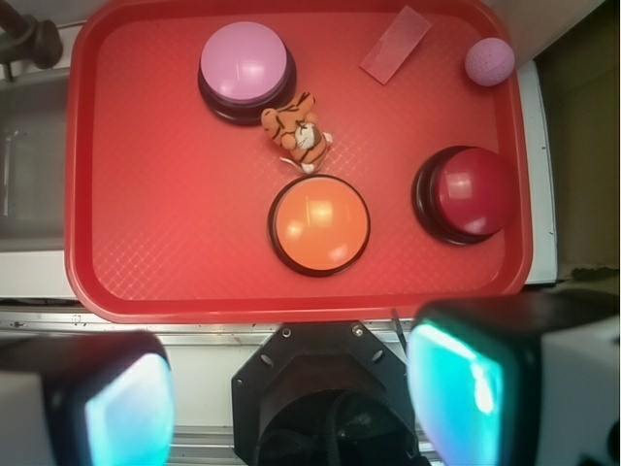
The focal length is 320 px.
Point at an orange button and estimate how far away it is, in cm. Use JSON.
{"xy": [320, 225], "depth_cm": 24.3}
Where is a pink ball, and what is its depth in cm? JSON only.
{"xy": [490, 58], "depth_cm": 25.9}
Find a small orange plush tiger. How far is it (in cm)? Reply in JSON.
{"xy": [289, 125], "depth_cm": 25.4}
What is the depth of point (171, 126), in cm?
27.8
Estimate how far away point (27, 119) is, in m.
0.277
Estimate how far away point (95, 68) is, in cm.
27.7
